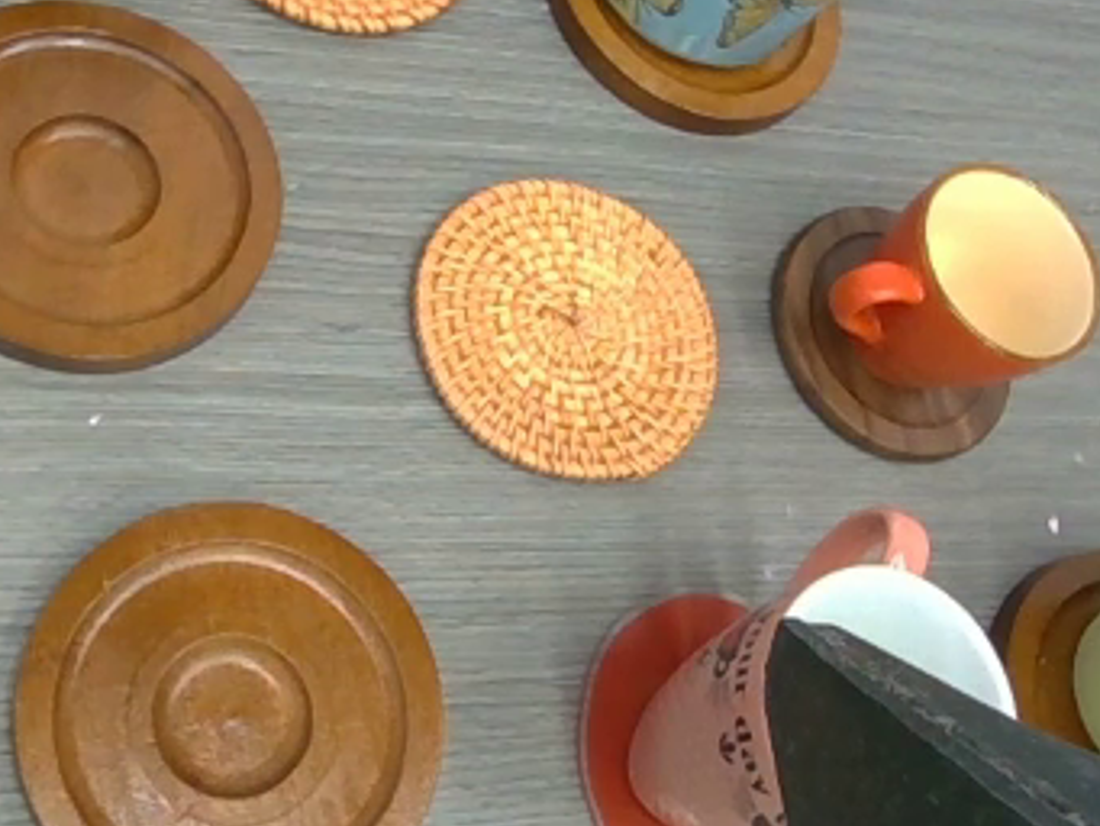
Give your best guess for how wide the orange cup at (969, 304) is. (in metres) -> 0.071m
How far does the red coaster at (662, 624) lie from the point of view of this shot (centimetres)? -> 40.0cm
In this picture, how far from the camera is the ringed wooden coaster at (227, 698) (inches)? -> 13.9in
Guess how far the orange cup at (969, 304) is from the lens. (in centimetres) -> 39.6cm
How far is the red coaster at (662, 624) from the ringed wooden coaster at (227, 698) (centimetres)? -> 12.9cm
